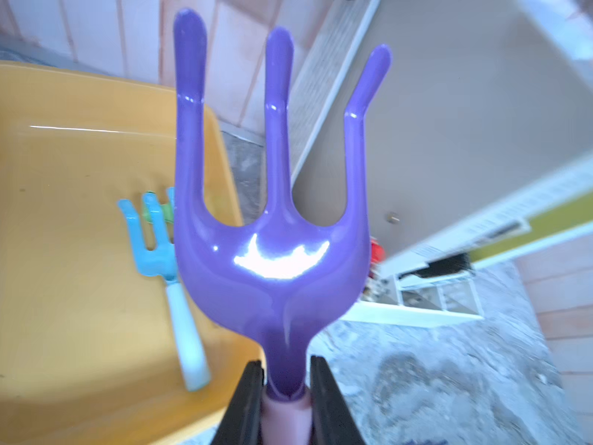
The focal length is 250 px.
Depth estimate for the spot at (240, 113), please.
438 mm.
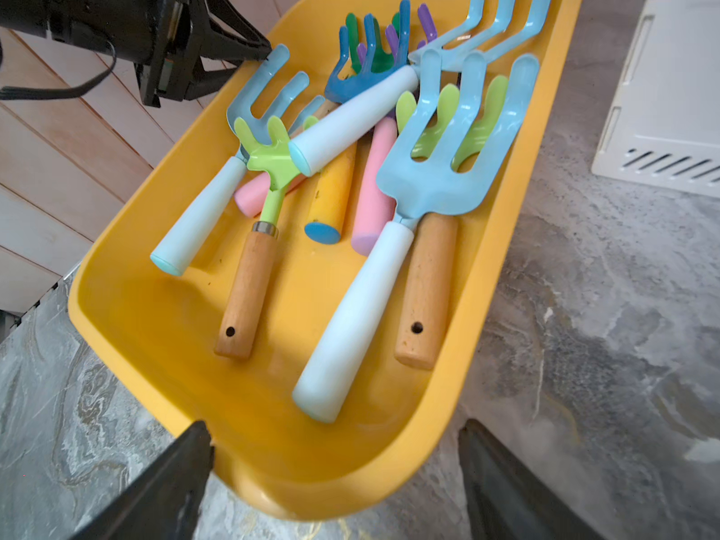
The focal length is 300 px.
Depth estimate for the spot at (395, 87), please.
205 mm.
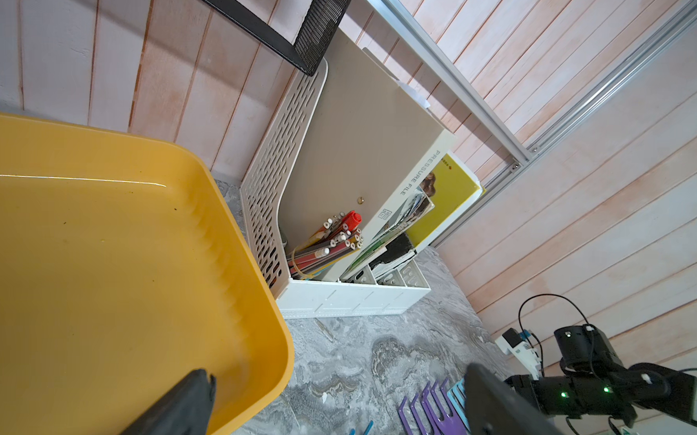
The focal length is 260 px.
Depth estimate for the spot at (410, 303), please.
524 mm.
